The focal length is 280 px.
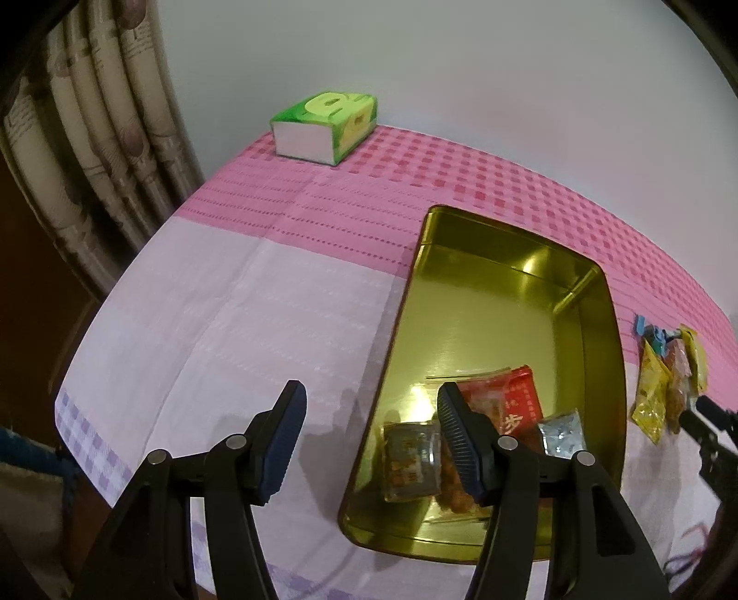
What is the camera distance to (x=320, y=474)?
156 millimetres

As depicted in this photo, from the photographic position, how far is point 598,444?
144mm

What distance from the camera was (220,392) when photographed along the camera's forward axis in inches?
6.99

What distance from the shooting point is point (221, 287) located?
222 mm

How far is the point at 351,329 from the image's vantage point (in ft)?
0.686

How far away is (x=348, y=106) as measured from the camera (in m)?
0.297

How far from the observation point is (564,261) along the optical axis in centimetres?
21.0

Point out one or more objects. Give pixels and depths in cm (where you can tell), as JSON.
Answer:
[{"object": "green tissue box", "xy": [323, 125], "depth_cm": 27.4}, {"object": "patterned curtain", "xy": [92, 139]}, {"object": "red packet", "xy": [512, 402], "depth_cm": 17.0}, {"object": "clear packet", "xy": [411, 462]}, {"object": "silver packet", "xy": [561, 434], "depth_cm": 13.2}, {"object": "gold tin", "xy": [410, 297]}]

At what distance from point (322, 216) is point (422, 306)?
137mm

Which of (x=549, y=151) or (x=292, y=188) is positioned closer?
(x=292, y=188)

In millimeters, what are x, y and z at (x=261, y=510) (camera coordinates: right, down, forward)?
(-69, 125, 139)

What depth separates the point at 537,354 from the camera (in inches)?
7.95

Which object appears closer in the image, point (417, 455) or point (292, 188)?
point (417, 455)

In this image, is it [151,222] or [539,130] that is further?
[151,222]

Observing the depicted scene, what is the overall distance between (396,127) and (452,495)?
0.481 m

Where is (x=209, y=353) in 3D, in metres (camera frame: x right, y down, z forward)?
(-0.123, 0.031, 0.192)

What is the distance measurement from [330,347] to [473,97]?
0.397 meters

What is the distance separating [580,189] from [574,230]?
0.430ft
